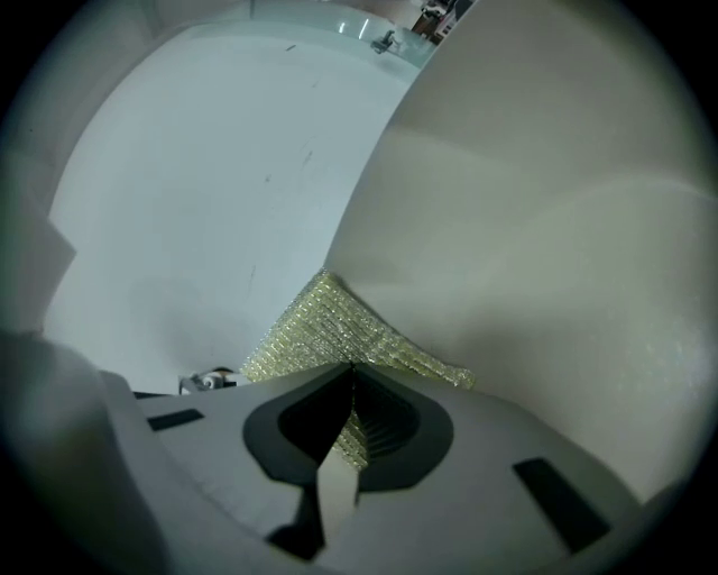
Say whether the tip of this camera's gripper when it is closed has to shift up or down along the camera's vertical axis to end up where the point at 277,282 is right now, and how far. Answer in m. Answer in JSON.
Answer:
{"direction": "up", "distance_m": 0.054}

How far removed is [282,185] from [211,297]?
385mm

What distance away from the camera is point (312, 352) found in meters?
0.117

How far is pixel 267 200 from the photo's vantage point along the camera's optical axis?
0.429 metres

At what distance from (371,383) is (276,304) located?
1.445 feet

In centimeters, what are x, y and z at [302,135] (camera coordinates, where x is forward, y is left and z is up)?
(43.8, 18.1, 48.3)

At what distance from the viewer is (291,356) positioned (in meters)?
0.115

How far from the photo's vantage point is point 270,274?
0.446m

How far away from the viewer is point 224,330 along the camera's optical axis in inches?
16.33

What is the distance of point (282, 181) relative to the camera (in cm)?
43.6

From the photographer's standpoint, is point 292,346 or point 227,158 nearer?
point 292,346

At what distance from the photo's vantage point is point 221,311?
1.346 feet

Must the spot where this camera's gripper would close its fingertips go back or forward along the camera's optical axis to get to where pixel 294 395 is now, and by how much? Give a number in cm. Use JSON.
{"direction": "back", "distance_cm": 4.1}

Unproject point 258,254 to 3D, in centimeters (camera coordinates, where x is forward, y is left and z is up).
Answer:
(43.3, 27.8, 7.9)

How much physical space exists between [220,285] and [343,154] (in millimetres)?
558

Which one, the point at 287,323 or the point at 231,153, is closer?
the point at 287,323

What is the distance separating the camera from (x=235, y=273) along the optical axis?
417 millimetres

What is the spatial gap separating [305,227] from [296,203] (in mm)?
77

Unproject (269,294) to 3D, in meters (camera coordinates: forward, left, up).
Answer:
(0.448, 0.249, -0.034)

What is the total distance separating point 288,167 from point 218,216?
0.831 ft

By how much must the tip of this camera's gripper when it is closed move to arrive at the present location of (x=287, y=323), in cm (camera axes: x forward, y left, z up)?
(1.4, 4.5, 2.2)

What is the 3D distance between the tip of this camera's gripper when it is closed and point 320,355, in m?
0.022

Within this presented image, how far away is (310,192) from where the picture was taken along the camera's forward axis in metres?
0.462

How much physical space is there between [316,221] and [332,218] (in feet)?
0.157
